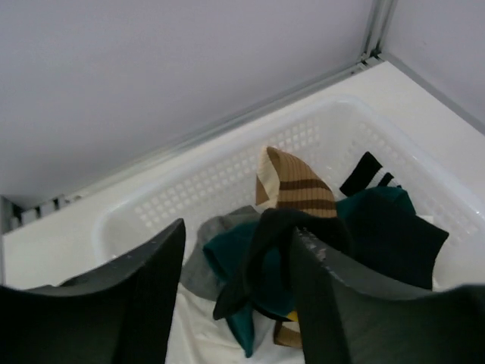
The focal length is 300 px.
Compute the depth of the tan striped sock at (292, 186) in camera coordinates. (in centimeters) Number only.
35
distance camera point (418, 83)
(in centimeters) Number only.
52
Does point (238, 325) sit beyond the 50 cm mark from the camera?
nope
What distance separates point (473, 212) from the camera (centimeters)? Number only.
27
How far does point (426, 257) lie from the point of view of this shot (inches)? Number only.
11
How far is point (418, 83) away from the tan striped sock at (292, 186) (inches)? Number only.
14
